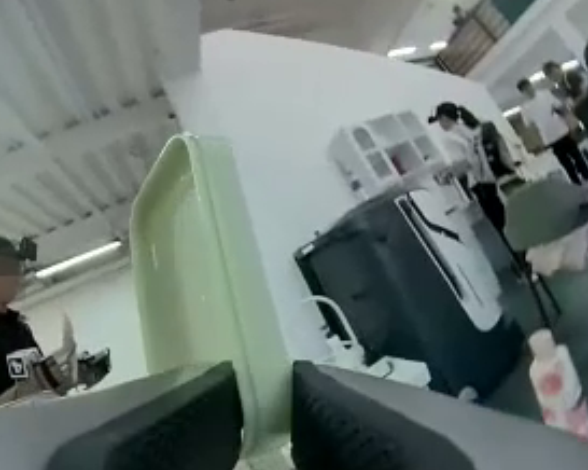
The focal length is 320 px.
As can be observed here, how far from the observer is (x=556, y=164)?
330.6cm

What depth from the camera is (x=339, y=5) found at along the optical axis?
6.255 m

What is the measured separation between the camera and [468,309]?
55.55 inches

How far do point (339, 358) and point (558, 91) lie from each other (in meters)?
4.191

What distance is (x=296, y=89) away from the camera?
2.921 meters

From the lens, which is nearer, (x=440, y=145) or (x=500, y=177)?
(x=500, y=177)

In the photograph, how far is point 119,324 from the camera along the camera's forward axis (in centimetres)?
402.9

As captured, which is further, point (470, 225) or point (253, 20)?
point (253, 20)

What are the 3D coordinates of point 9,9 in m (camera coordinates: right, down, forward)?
(-1.324, -1.024, 0.976)

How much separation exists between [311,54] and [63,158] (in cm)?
261.4

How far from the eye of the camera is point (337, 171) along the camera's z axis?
2.788m

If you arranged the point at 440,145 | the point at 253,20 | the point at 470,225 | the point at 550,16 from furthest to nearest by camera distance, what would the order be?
the point at 253,20 → the point at 550,16 → the point at 440,145 → the point at 470,225

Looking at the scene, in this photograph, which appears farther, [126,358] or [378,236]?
[126,358]

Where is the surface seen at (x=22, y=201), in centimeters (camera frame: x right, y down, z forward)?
(-251.7, -25.5, 244.6)

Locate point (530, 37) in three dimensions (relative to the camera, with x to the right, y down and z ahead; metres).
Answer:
(3.961, -3.094, 4.142)

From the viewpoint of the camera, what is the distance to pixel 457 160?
2.415 metres

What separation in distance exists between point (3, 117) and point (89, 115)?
1.953 ft

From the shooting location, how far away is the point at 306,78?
9.888 feet

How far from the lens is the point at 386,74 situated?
11.089 ft

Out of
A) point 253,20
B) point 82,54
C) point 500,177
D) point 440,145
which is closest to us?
point 82,54

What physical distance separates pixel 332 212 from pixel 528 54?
4913mm

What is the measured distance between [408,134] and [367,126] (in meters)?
0.468

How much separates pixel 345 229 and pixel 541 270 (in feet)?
3.158
